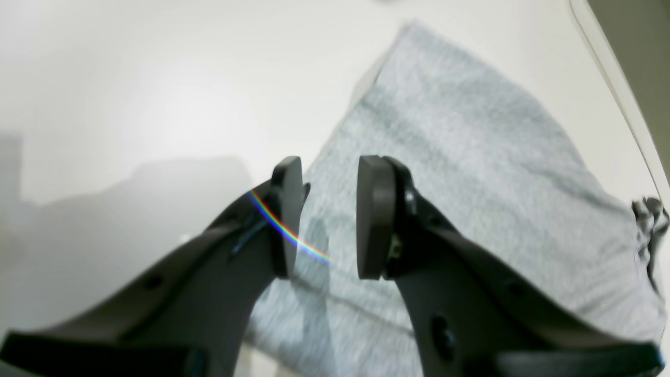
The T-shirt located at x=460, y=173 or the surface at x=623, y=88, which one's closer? the T-shirt located at x=460, y=173
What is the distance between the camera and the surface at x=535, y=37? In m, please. 0.36 meters
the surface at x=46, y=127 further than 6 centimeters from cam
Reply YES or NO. YES
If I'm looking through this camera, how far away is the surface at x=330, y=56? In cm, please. 22 centimeters
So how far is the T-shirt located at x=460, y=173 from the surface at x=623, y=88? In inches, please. 17 inches
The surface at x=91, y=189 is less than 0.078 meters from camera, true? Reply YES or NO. NO
